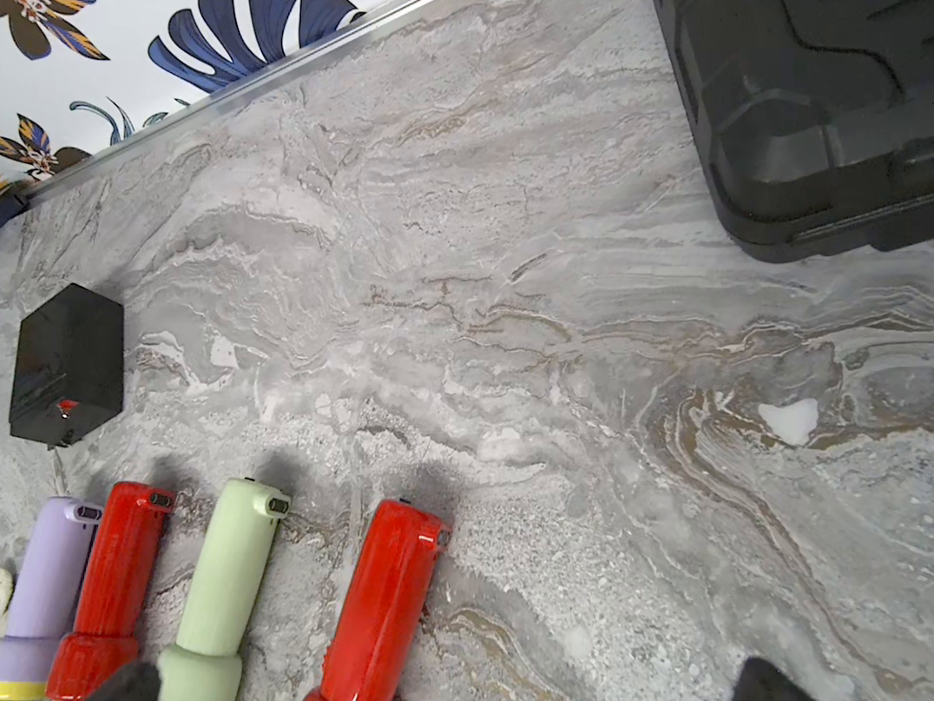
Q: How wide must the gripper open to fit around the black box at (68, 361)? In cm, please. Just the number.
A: 8.2
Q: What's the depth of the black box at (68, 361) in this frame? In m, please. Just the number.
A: 0.438
